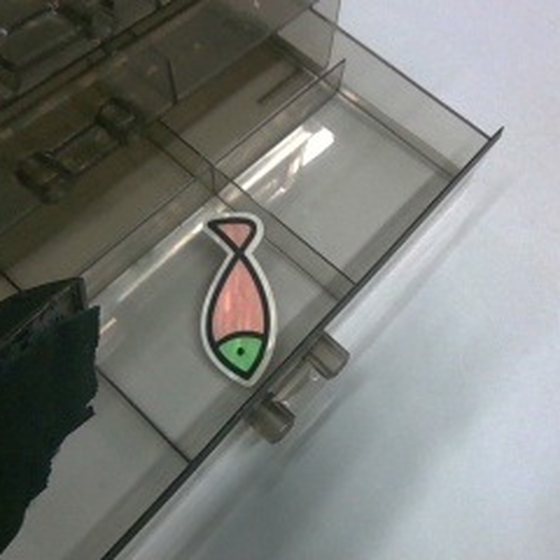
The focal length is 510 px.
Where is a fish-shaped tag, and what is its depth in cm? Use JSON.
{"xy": [236, 311], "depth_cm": 16.5}
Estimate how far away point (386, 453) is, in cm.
15.9
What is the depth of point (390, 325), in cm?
17.6
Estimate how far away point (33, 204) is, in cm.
13.8
